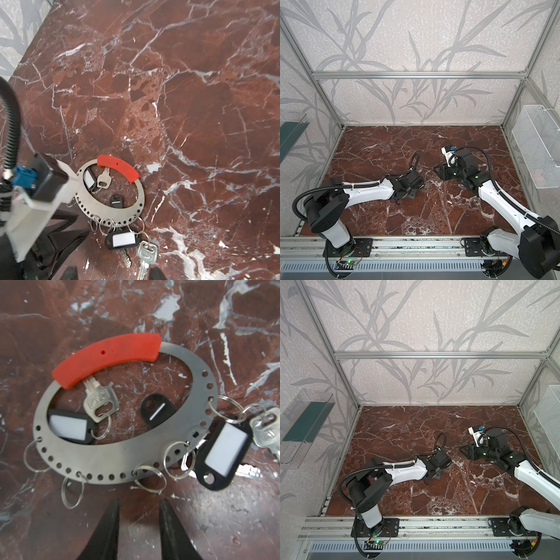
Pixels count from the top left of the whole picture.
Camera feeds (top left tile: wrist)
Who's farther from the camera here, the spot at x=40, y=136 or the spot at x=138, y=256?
the spot at x=40, y=136
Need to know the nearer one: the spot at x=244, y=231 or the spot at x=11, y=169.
the spot at x=11, y=169
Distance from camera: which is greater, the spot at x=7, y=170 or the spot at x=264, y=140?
the spot at x=264, y=140
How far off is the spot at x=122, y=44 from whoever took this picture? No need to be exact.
438 mm
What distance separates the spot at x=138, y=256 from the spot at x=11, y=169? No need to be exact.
185 mm
